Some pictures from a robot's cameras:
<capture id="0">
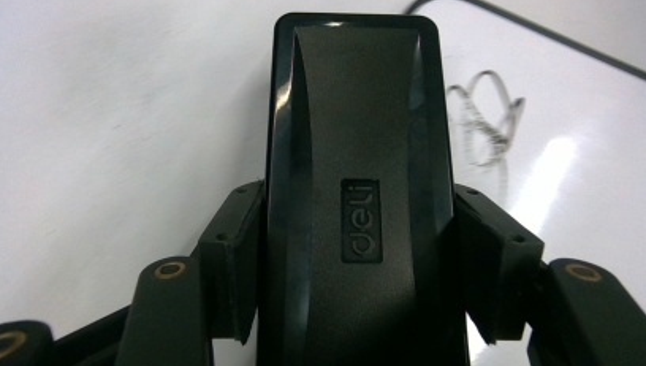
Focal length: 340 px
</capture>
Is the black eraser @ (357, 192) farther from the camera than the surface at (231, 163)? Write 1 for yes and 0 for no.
0
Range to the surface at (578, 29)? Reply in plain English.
Approximately 13.9 cm.
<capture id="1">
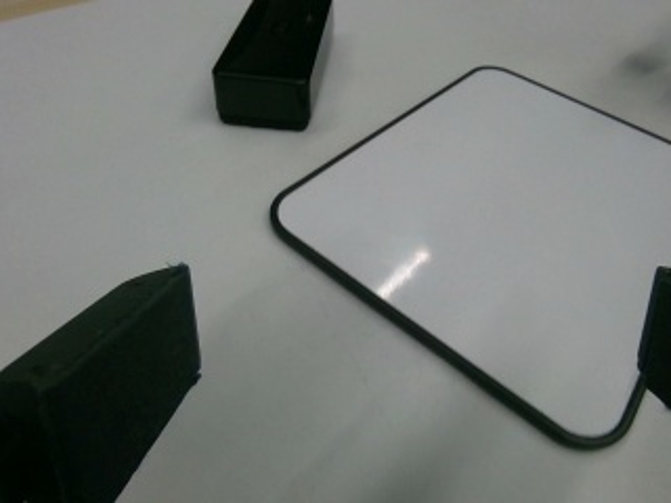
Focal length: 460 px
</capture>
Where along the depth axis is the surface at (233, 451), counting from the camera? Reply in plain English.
Around 14.1 cm.
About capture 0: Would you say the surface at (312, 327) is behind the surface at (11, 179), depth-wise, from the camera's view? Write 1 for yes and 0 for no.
0
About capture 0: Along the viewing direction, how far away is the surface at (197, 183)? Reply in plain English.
12.5 cm.
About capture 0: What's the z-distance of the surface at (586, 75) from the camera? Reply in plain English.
12.9 cm.
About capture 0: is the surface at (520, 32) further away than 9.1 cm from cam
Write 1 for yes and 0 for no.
1
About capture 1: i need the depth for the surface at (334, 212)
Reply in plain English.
20.4 cm or so.
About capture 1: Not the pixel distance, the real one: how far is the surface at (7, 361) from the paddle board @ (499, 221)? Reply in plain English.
Just about 19.5 cm.
